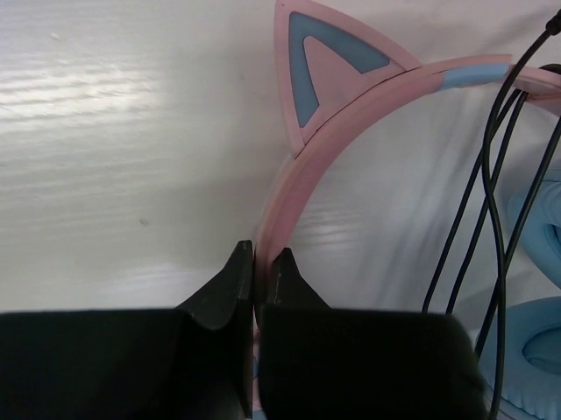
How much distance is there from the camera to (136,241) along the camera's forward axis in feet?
0.49

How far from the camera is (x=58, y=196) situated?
0.14 metres

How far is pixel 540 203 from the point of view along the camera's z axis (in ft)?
0.47

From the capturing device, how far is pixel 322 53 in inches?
4.53

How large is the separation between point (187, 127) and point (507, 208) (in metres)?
0.16

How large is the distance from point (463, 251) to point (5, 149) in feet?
0.72

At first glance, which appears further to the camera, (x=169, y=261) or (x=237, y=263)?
(x=169, y=261)

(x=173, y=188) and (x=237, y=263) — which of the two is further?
(x=173, y=188)

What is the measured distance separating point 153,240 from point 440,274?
0.492 feet

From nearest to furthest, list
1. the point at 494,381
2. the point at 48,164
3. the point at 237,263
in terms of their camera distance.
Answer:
1. the point at 237,263
2. the point at 48,164
3. the point at 494,381

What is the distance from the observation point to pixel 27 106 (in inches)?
4.88

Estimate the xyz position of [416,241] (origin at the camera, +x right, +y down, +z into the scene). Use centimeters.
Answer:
(7.3, 1.5, 18.3)

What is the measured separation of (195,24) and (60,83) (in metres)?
0.05

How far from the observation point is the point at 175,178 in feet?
0.47

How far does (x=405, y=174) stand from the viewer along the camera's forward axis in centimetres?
16.8

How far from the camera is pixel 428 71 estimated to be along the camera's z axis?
0.12 meters

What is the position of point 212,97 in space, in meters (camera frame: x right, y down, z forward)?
(-0.027, -0.046, 0.137)

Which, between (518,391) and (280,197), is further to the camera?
(518,391)

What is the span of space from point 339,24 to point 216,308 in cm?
9.8

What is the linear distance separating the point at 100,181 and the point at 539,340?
0.672 feet

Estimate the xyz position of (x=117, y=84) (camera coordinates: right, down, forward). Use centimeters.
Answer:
(-6.1, -4.8, 12.8)

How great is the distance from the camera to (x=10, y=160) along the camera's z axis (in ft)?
0.42

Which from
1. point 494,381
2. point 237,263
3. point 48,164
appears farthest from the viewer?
point 494,381
